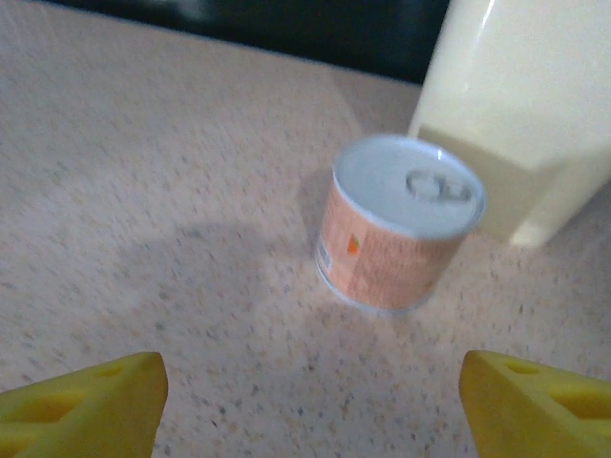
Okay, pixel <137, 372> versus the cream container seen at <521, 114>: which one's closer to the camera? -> pixel <137, 372>
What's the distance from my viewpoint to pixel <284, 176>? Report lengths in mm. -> 271
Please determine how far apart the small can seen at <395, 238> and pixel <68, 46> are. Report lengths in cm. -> 38.5
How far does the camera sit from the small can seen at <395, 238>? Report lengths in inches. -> 6.4
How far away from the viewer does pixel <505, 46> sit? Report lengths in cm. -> 18.9
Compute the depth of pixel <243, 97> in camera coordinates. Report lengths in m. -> 0.340
